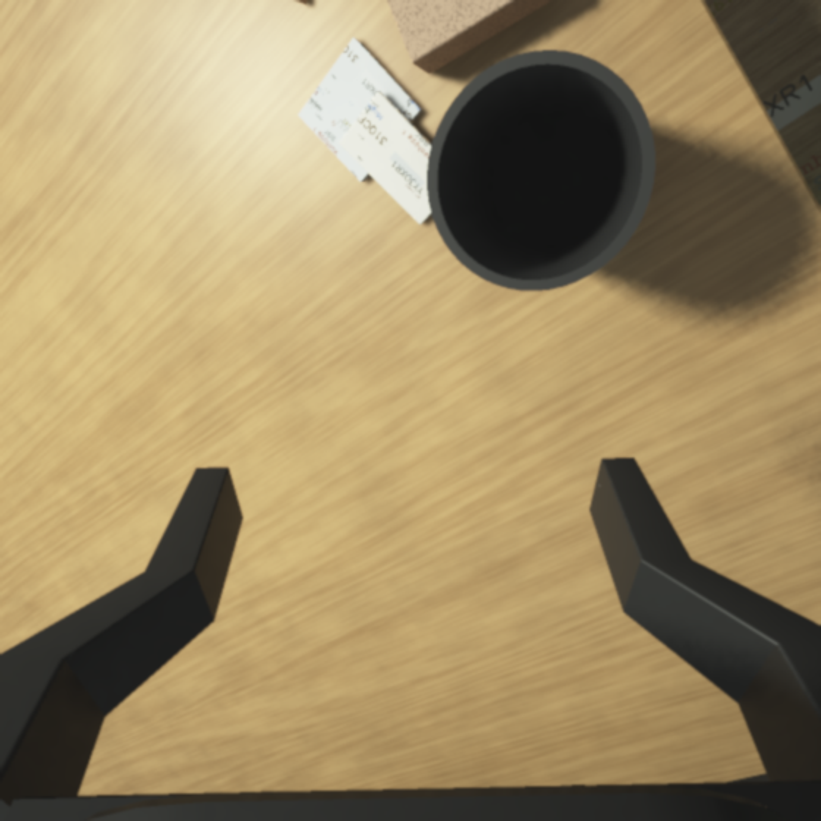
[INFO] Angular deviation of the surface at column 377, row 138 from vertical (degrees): 81
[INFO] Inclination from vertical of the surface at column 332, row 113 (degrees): 90
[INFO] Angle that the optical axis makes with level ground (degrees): 64
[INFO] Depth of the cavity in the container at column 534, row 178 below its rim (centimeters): 15.8
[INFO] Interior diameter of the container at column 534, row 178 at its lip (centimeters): 8.4
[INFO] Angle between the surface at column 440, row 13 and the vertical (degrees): 90
